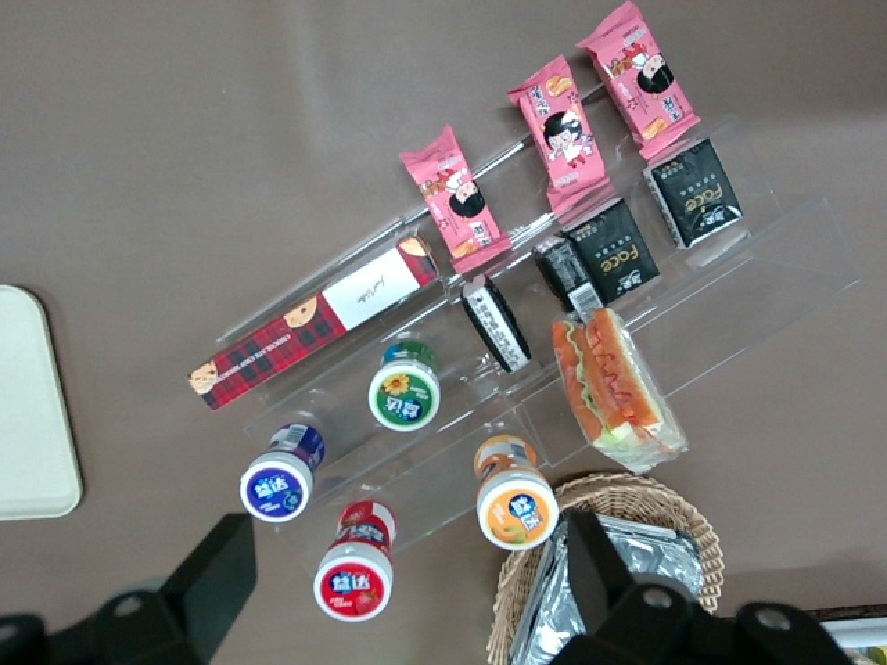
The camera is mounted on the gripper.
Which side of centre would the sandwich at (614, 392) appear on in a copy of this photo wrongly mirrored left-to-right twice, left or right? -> Right.
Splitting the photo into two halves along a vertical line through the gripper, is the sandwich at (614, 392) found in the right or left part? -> Right.
